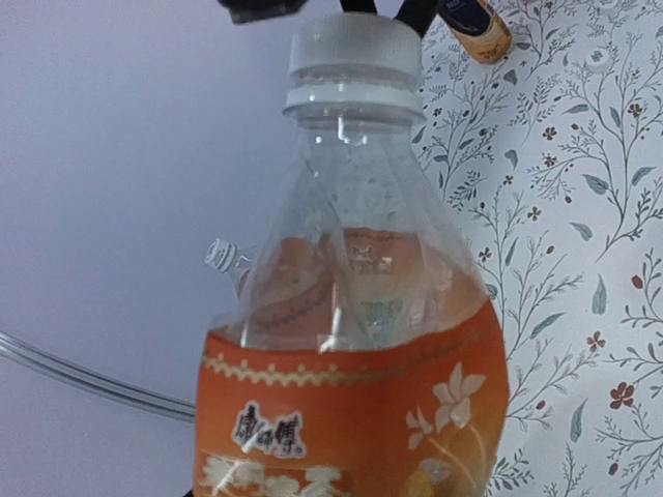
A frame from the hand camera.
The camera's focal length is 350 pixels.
how far is it point [546, 42] to point [612, 340]
A. 17 cm
B. 8 cm
C. 80 cm
D. 36 cm
Answer: D
how far is it point [496, 293] to point [391, 183]
A. 27 cm
B. 16 cm
Answer: A
how far is it point [616, 411] to point [292, 385]
A. 25 cm
B. 17 cm
Answer: A
Quick one: depth of point [587, 270]?
A. 23 cm
B. 40 cm
Answer: A
